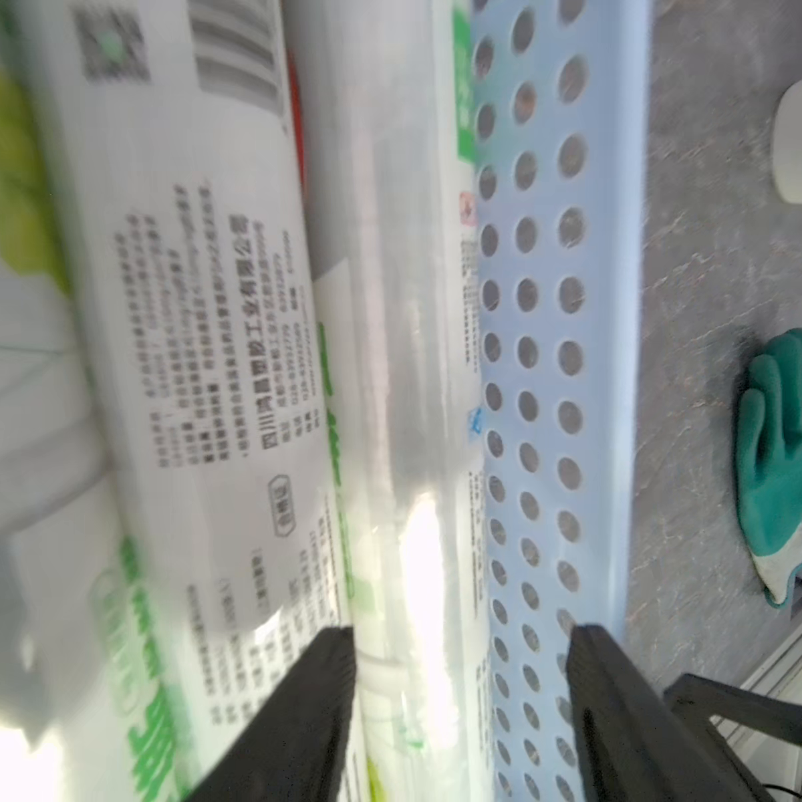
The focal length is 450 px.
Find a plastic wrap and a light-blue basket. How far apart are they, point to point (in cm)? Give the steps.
Plastic wrap: at (379, 54), depth ≈ 9.4 cm
Light-blue basket: at (562, 54), depth ≈ 10.1 cm
Offset in the image plane ≈ 4.0 cm
Depth offset = 10.1 - 9.4 = 0.7 cm
Distance = sqrt(offset in the image plane^2 + depth offset^2) = sqrt(4.0^2 + 0.7^2) = 4.1 cm
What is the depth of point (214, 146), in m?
0.086
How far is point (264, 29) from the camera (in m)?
0.091
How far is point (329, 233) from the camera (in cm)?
10.3
